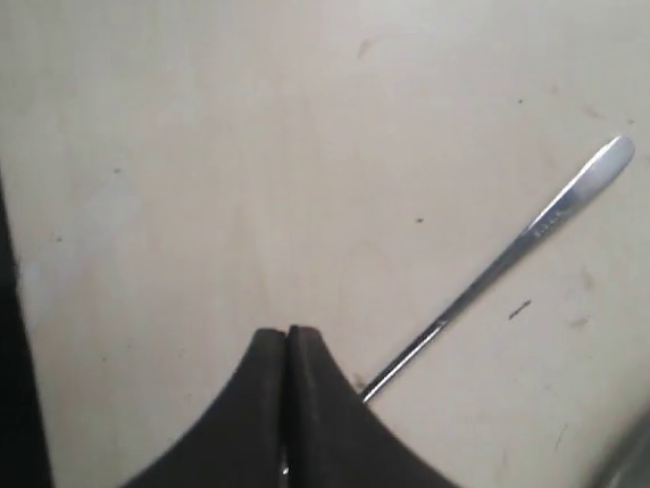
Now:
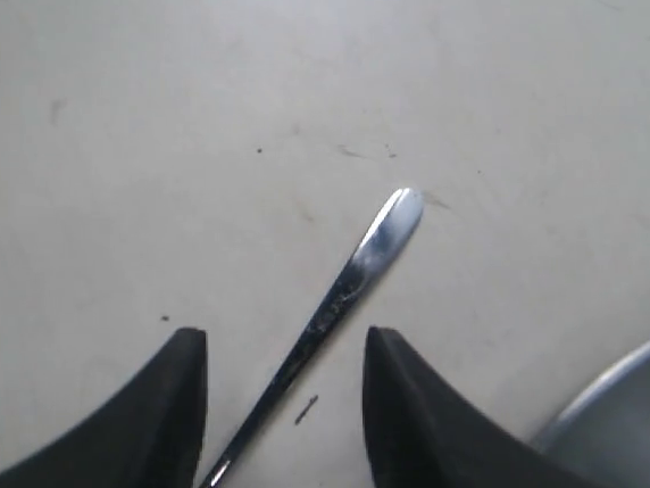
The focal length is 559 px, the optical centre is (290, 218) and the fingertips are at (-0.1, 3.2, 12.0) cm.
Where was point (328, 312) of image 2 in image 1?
[544, 222]
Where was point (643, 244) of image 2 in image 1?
out of view
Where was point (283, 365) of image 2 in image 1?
[501, 255]
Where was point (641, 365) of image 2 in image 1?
out of view
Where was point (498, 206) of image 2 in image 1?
out of view
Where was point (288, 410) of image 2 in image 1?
[500, 295]
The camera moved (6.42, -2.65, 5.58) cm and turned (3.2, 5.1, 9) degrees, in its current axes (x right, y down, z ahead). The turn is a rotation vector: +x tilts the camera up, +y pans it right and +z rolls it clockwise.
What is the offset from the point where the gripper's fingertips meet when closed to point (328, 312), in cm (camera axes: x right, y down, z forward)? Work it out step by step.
Same point in image 1: (544, 222)
Lens distortion: small
Corrected for the turn = (544, 222) rotated by (-3.2, -5.1, -9) degrees = (486, 218)
Shift in x = 486 − 328 = 158 px
Pixels from centre = 486 − 290 = 196 px
Depth = (focal length × move right − pixels from centre × move ahead) ÷ shift = (559 × 6.42 − 196 × 5.58) ÷ 158 = (3588.78 − 1093.68) ÷ 158 = 2495.1 ÷ 158 = 15.8 cm
Right of the camera = (x − centre x) × depth ÷ focal length = (328 − 290) × 15.8 ÷ 559 = 1.1 cm
Down from the camera = (y − centre y) × depth ÷ focal length = (312 − 218) × 15.8 ÷ 559 = 2.7 cm
From the fingertips = (right, down, depth) − fingertips = (1.1, 2.7, 15.8) − (-0.1, 3.2, 12.0) = (1.2, -0.5, 3.8) cm
Between the fingers? no
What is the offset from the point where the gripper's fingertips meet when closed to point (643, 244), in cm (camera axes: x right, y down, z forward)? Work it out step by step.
Same point in image 1: out of view, so can't triangulate
Depth by eye ≈ 16.2 cm
Right of the camera = (x − centre x) × depth ÷ focal length = (643 − 290) × 16.2 ÷ 559 = 10.2 cm
Down from the camera = (y − centre y) × depth ÷ focal length = (244 − 218) × 16.2 ÷ 559 = 0.8 cm
From the fingertips = (right, down, depth) − fingertips = (10.2, 0.8, 16.2) − (-0.1, 3.2, 12.0) = (10.3, -2.4, 4.2) cm
Between the fingers? no
